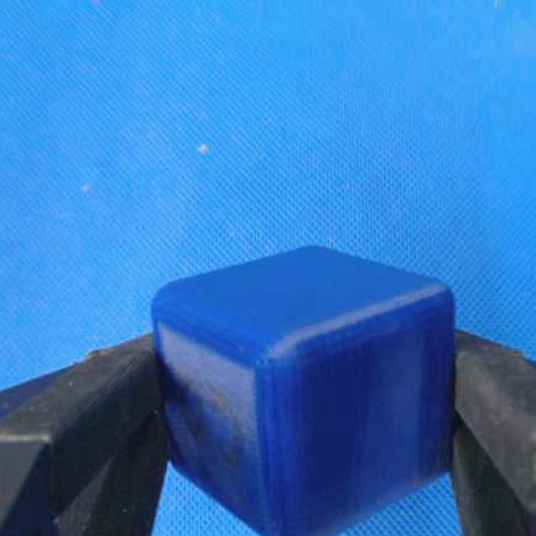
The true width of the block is 1.9 inches.
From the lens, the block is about 4.5 inches away.
